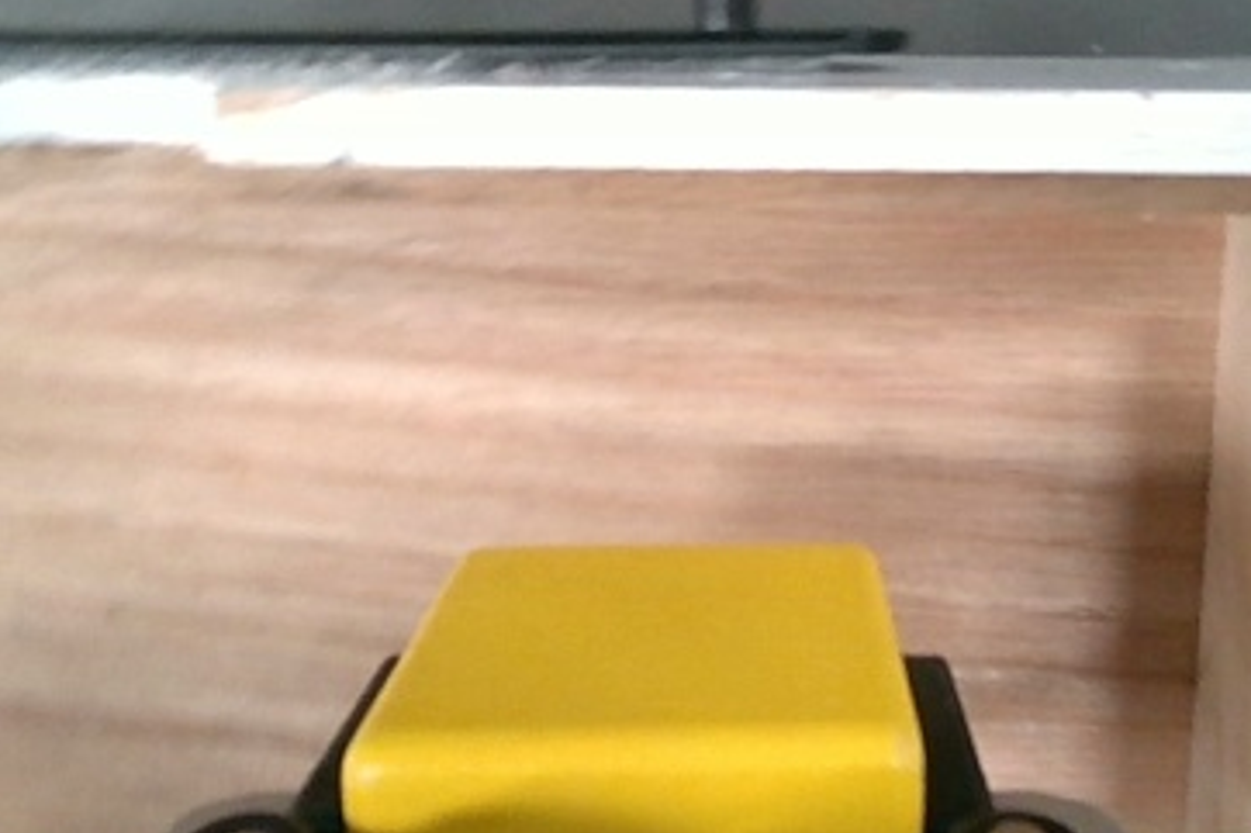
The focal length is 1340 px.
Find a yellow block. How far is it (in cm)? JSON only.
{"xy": [634, 775], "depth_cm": 11.9}
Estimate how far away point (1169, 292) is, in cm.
21.1
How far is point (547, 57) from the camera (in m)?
0.168
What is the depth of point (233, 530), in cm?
22.8
